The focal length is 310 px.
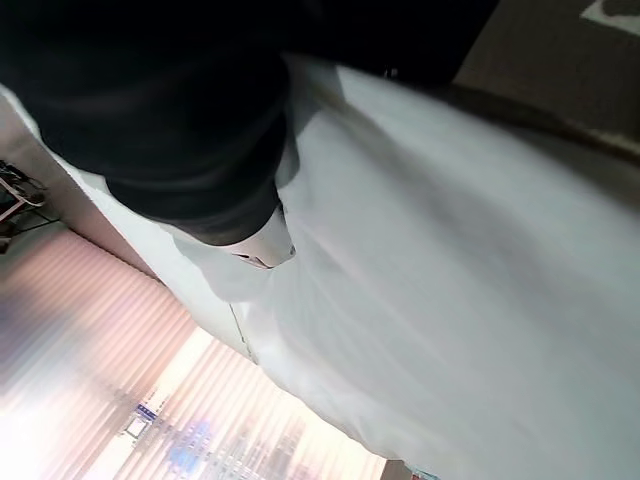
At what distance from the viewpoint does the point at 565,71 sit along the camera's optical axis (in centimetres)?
15.3

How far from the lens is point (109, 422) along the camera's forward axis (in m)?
1.42

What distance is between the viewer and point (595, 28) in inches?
5.53

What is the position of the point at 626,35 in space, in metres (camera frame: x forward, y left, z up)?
(0.137, -0.145, 0.099)

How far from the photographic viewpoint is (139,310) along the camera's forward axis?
5.594 feet

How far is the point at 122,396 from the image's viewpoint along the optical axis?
1480mm

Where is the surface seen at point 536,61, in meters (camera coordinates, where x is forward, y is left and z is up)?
(0.155, -0.114, 0.096)

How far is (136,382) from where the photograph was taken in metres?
1.52

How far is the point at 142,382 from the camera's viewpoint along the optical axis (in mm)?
1519

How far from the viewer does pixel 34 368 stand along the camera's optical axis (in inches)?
58.80

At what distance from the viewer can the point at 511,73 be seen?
161mm
